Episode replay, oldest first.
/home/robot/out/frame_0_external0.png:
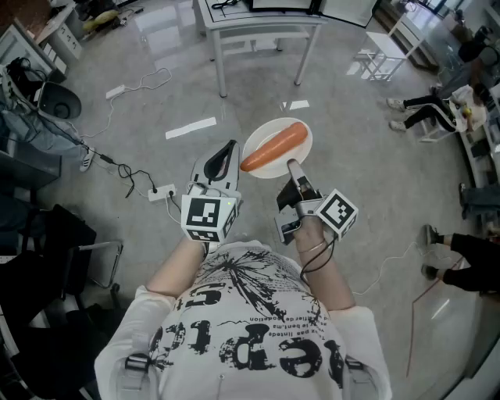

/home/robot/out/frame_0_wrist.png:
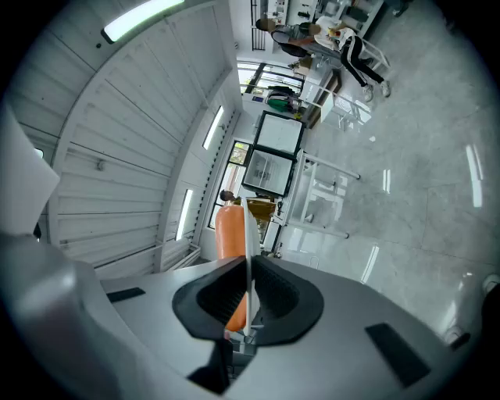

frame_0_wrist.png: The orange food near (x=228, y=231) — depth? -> 0.13 m
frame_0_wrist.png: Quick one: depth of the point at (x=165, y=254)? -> 2.37 m
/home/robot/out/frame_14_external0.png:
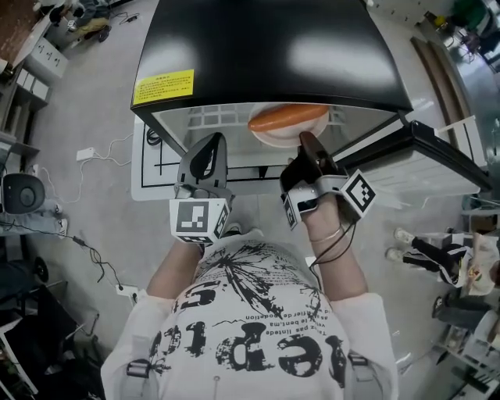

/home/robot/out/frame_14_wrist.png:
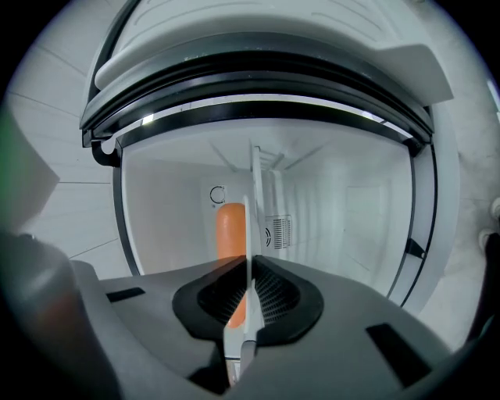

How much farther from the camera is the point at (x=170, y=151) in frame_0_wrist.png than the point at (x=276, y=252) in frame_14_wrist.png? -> 1.57 m
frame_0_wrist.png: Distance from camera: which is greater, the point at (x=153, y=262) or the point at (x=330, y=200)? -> The point at (x=153, y=262)
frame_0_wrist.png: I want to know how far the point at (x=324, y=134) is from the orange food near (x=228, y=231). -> 3.04 m
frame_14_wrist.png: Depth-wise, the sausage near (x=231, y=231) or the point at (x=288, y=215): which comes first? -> The sausage near (x=231, y=231)
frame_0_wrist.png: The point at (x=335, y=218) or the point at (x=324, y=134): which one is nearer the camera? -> The point at (x=335, y=218)
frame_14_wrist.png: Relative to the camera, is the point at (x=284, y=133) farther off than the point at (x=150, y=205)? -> No
